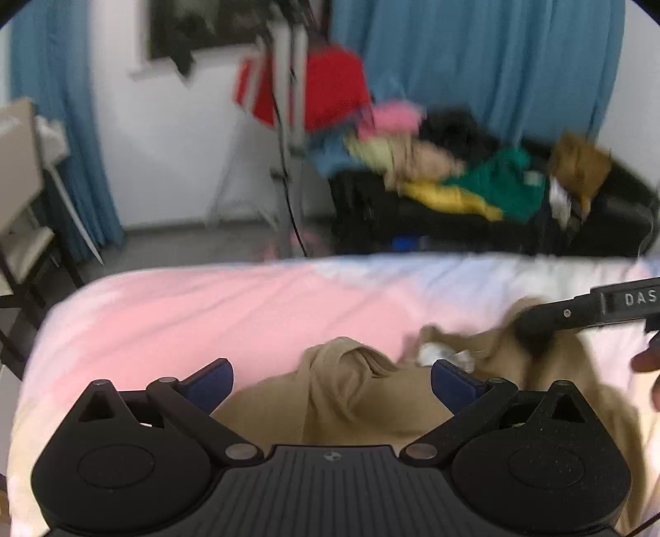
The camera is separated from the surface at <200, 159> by 1147 millimeters.
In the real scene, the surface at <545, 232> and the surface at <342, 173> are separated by 698 millimeters, point to point.
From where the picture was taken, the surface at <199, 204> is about 1299 millimeters away.
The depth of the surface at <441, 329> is 256 millimeters.
